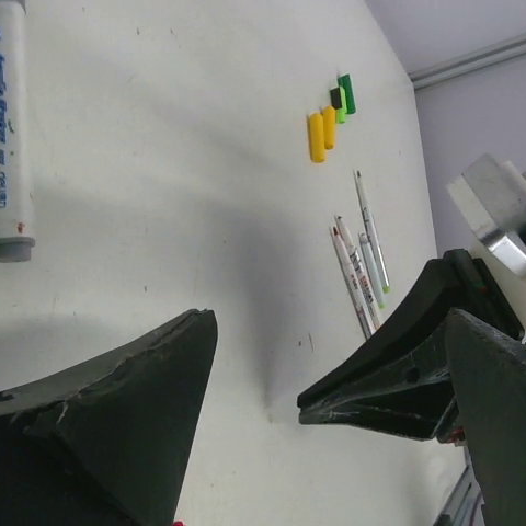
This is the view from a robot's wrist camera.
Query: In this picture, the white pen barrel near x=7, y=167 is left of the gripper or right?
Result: I'd say left.
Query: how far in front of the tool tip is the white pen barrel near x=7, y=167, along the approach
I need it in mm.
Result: Roughly 33 mm ahead of the tips.
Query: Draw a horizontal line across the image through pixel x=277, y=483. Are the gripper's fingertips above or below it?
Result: The gripper's fingertips appear above pixel x=277, y=483 in the image.
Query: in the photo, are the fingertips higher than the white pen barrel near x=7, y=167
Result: No.
